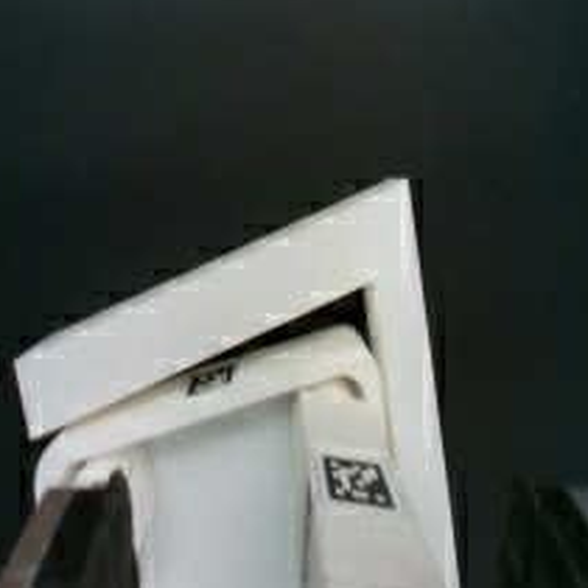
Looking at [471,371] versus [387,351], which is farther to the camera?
[471,371]

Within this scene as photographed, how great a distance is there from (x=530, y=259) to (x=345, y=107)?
0.335ft

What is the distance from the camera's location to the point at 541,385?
0.227 meters

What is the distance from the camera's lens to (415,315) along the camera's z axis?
195mm

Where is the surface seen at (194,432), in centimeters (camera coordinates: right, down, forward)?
(-4.8, 3.8, 21.5)

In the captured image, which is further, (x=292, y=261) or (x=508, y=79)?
(x=508, y=79)

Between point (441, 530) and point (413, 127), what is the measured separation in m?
0.107

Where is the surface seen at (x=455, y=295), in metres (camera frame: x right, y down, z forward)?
(0.080, 0.000, 0.221)

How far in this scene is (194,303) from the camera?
18.9 centimetres

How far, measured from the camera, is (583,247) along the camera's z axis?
0.223 meters

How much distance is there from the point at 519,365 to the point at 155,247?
0.605ft

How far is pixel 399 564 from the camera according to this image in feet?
0.363

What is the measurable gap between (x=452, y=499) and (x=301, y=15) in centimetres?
15.6

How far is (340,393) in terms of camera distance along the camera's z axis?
192 mm

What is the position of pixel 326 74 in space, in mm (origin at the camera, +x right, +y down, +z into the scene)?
(15, -59, 210)

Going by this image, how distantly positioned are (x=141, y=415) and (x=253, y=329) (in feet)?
0.171

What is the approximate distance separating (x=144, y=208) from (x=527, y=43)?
0.623 feet

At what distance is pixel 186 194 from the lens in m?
0.211

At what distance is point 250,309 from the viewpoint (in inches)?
7.51

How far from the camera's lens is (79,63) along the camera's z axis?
205mm

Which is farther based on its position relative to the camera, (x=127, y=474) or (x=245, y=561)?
(x=245, y=561)
